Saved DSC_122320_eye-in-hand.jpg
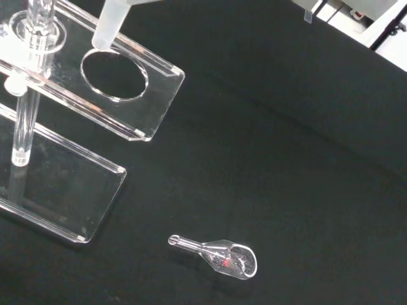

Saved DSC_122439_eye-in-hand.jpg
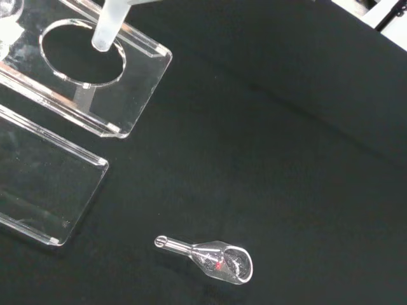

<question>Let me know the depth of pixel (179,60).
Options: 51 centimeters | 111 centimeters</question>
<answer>51 centimeters</answer>
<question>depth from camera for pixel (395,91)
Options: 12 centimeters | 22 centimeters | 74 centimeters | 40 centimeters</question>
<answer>74 centimeters</answer>
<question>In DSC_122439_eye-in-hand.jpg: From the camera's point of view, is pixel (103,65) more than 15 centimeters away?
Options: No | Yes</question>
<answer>Yes</answer>
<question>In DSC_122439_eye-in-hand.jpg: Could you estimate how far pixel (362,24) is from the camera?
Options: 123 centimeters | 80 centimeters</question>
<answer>80 centimeters</answer>
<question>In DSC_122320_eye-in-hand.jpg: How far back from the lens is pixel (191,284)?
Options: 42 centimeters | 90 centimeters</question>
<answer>42 centimeters</answer>
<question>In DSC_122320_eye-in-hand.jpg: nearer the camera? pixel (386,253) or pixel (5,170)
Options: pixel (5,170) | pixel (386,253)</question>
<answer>pixel (5,170)</answer>
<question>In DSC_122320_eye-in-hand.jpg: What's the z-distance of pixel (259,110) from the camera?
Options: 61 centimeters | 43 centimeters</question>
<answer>61 centimeters</answer>
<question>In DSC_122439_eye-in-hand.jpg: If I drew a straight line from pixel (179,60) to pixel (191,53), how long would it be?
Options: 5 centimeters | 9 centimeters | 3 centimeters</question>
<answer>3 centimeters</answer>
